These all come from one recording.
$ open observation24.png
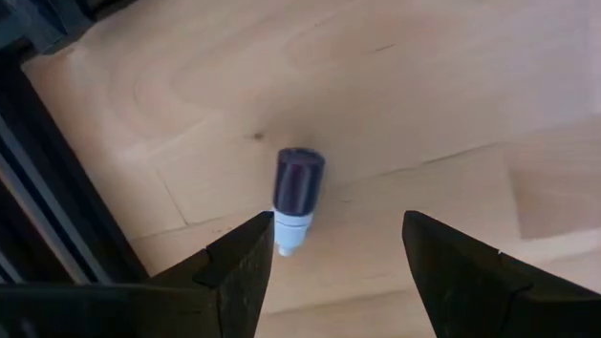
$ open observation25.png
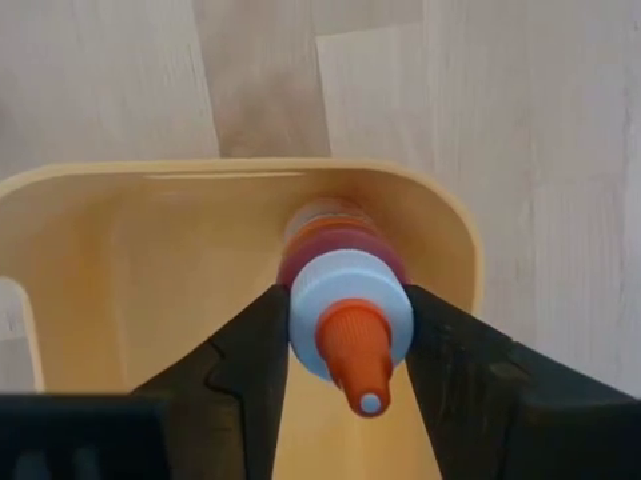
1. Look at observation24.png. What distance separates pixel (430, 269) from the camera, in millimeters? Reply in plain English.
Pixel (430, 269) lies at roughly 83 mm from the camera.
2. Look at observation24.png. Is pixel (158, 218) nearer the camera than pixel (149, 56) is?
No
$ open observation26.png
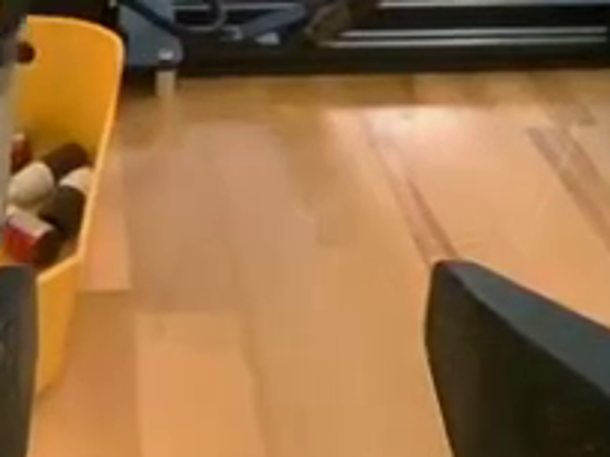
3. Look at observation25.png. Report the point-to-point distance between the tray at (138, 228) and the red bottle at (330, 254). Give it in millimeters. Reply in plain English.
The distance of the tray at (138, 228) from the red bottle at (330, 254) is about 116 mm.
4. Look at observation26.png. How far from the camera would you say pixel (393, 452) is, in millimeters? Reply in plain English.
The camera sees pixel (393, 452) at a depth of 387 mm.
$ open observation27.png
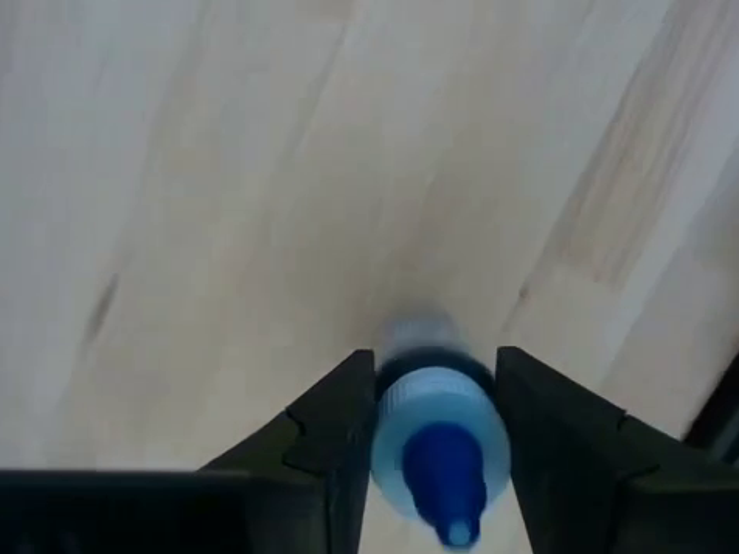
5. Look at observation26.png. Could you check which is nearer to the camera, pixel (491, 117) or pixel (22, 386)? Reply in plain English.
Between pixel (491, 117) and pixel (22, 386), the lens is nearest to pixel (22, 386).
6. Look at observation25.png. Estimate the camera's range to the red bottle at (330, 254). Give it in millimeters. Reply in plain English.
The camera sees the red bottle at (330, 254) at a depth of 97 mm.
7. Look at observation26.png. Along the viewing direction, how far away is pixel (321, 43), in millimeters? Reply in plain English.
The image puts pixel (321, 43) at a depth of 592 mm.
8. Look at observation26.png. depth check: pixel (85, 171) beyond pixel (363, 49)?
No
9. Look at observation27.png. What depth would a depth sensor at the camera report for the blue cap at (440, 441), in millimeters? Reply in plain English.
From where the picture was taken, the blue cap at (440, 441) is about 83 mm away.
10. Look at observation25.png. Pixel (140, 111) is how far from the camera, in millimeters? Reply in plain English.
Seen from the camera, pixel (140, 111) lies at a depth of 175 mm.
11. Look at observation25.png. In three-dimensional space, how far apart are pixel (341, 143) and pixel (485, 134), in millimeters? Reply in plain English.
The distance of pixel (341, 143) from pixel (485, 134) is about 67 mm.
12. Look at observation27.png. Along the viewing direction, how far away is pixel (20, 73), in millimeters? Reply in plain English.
From the lens, pixel (20, 73) is about 160 mm away.
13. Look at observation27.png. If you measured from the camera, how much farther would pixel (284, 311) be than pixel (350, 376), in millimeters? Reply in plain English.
Taking pixel (350, 376) as the reference, pixel (284, 311) is farther away by 93 mm.
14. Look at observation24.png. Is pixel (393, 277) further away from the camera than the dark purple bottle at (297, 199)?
Yes
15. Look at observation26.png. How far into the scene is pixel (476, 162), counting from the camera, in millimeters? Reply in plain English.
The image puts pixel (476, 162) at a depth of 548 mm.
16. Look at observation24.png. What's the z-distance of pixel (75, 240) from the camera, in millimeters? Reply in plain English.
The range from the camera to pixel (75, 240) is 149 mm.
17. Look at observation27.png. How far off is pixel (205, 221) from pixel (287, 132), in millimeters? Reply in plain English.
A string stretched from pixel (287, 132) to pixel (205, 221) would measure 41 mm.
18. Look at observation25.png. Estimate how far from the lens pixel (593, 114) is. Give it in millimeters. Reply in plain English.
The camera sees pixel (593, 114) at a depth of 208 mm.
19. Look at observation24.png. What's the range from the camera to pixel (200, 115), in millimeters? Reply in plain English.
The camera sees pixel (200, 115) at a depth of 130 mm.
